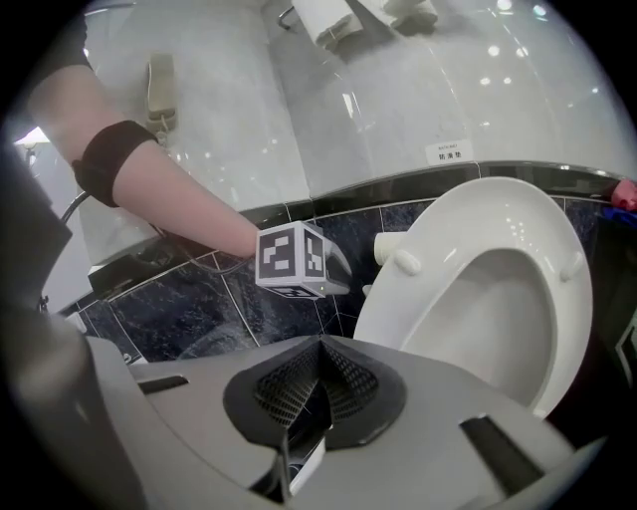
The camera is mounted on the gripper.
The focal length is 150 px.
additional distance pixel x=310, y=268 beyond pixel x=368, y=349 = 0.082 m
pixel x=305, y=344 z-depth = 0.092 m
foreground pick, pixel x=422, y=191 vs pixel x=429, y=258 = Pixel x=429, y=258
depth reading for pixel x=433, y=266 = 0.134 m
